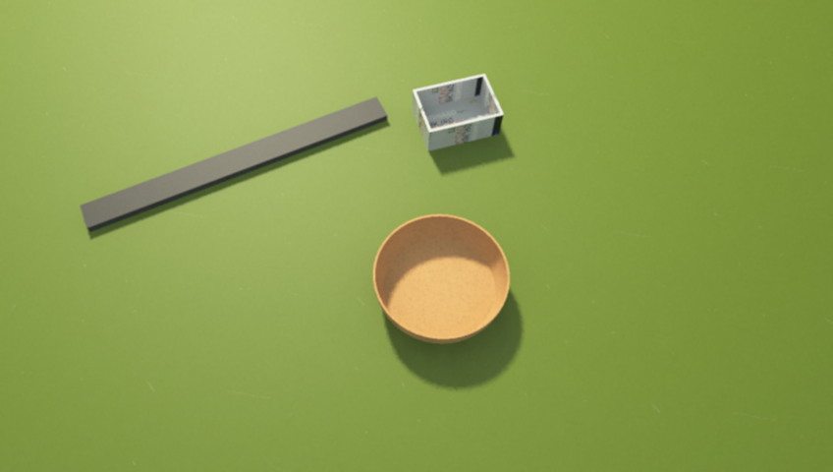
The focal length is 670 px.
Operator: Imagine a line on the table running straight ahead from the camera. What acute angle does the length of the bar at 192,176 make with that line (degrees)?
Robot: 61
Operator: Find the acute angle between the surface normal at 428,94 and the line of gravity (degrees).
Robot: 90
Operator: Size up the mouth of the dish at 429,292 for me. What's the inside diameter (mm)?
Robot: 107
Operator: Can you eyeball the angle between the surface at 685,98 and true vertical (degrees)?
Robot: 90
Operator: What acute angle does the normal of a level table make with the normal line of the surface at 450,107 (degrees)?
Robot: 2
